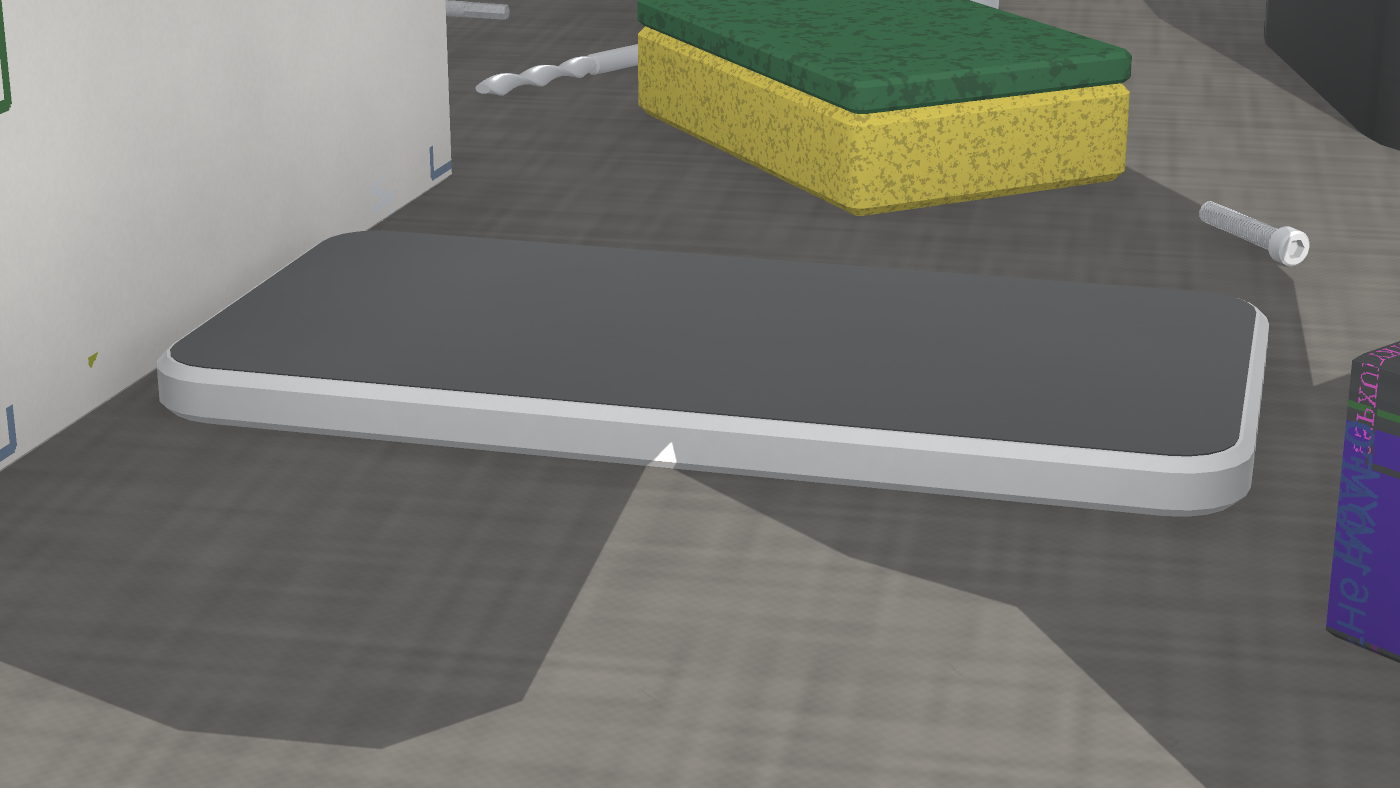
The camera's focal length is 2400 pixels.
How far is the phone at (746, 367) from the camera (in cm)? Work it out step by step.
Real size ≈ 15.1 cm
Endpoints: (204, 322), (1259, 410)
Size in the image = √((1259 - 204)² + (410 - 322)²) = 1059 px
Distance = focal length × real size / size in the image = 2400 × 15.1 / 1059 = 34.2 cm
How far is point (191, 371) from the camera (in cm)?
33.3
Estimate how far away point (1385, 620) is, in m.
0.264
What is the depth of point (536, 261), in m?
0.380
